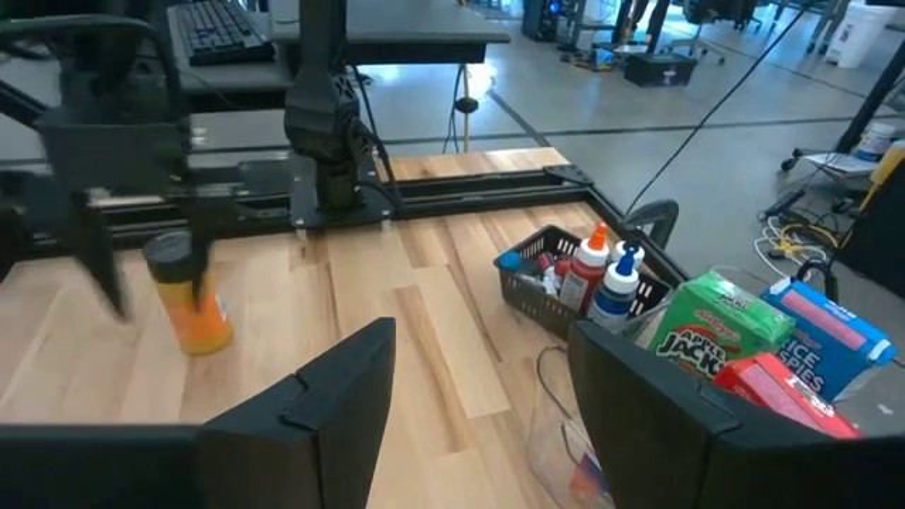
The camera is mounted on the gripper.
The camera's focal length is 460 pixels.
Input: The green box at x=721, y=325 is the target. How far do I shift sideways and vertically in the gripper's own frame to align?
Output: Right 19.8 cm and down 11.6 cm
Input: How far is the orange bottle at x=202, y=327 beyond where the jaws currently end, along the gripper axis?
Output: 26.0 cm
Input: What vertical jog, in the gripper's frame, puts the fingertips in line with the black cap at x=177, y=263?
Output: Down 6.9 cm
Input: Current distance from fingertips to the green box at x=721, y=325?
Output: 31.3 cm
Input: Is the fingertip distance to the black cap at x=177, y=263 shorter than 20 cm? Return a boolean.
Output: False
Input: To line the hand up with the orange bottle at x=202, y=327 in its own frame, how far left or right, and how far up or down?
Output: Left 22.9 cm and down 14.4 cm
